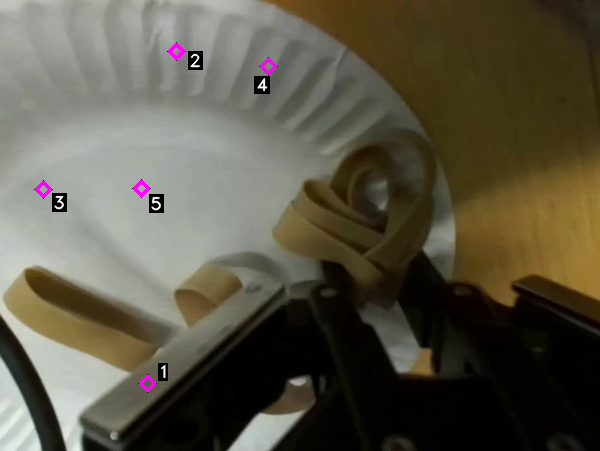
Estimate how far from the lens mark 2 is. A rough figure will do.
approx. 127 mm
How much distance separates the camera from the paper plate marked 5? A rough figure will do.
approx. 154 mm
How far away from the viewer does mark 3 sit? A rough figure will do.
approx. 152 mm
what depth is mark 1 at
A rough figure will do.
approx. 91 mm
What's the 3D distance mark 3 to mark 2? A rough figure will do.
approx. 67 mm
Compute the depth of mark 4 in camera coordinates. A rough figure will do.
approx. 132 mm
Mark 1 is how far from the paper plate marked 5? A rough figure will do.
approx. 80 mm
